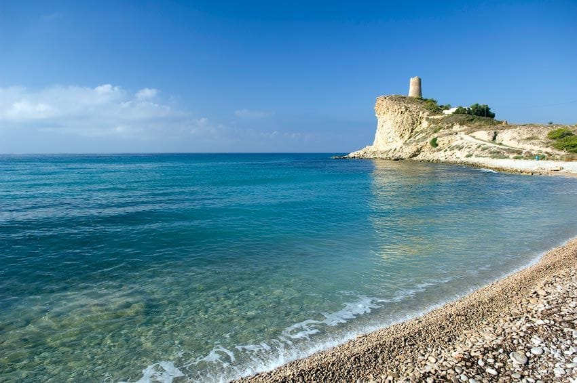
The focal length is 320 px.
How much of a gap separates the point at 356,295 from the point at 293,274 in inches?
87.8

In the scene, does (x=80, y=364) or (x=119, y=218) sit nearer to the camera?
(x=80, y=364)

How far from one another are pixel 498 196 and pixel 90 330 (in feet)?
91.5

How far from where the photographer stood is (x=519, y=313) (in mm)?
6895

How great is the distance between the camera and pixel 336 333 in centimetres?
683

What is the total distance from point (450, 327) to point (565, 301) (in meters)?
2.98

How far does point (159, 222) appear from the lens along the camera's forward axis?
1695cm

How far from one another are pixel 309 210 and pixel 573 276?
13.7m

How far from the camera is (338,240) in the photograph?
1371 centimetres

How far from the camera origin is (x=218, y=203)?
77.3 feet

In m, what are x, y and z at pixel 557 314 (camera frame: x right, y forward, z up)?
(5.57, 6.65, -2.56)

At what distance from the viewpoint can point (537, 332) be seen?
6062 millimetres

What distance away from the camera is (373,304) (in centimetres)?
803

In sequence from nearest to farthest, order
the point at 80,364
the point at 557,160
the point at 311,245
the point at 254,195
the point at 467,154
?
the point at 80,364
the point at 311,245
the point at 254,195
the point at 557,160
the point at 467,154

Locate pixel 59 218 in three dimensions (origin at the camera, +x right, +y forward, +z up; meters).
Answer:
(-12.54, 17.58, -1.49)

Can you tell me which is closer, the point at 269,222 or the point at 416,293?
the point at 416,293

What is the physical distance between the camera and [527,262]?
10.6 m

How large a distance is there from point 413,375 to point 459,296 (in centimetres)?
419

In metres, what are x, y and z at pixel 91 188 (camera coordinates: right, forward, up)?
(-19.17, 31.22, 0.33)

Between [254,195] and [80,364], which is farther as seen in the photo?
[254,195]

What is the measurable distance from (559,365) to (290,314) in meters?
4.95

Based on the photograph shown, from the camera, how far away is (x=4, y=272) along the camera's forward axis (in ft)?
33.7

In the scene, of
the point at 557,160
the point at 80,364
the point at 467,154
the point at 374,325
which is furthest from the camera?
the point at 467,154
